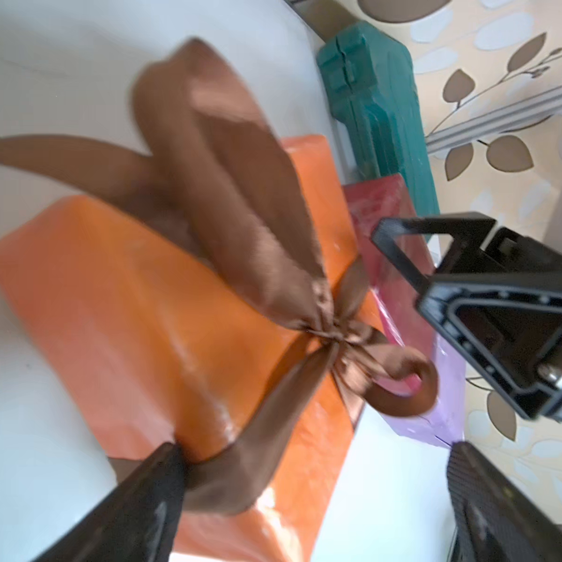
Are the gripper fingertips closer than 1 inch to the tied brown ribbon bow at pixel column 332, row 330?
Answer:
No
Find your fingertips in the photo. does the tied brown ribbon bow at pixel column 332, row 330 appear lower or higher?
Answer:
Higher
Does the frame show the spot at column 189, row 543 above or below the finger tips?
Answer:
Below
